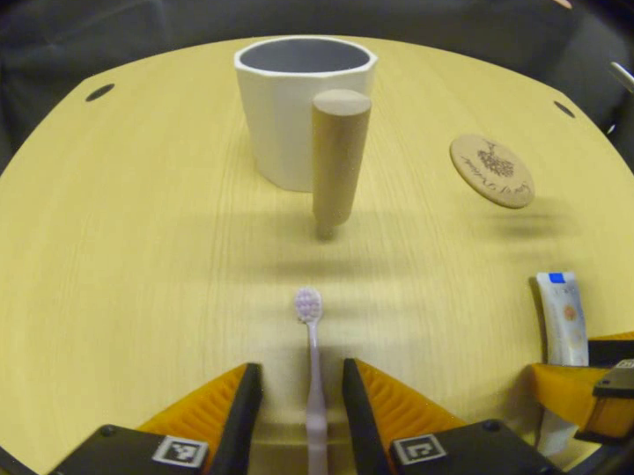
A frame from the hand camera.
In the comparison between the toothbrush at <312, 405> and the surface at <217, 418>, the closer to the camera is the surface at <217, 418>.
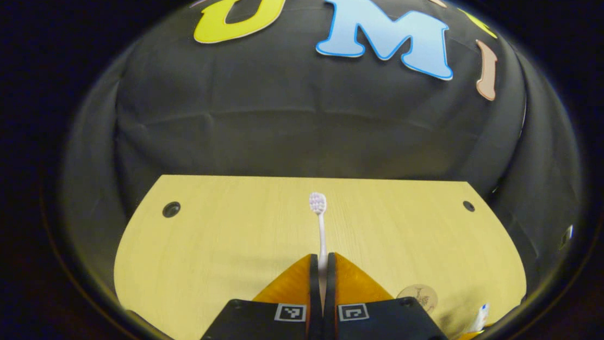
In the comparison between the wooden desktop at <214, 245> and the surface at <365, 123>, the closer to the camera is the wooden desktop at <214, 245>.
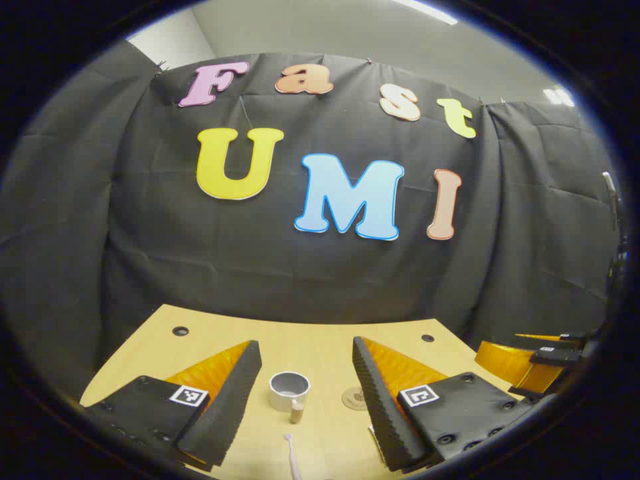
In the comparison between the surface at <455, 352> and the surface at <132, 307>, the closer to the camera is the surface at <455, 352>.
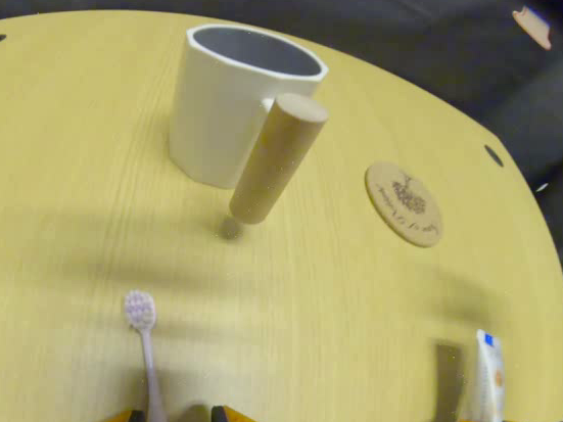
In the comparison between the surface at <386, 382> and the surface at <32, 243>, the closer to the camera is the surface at <32, 243>.
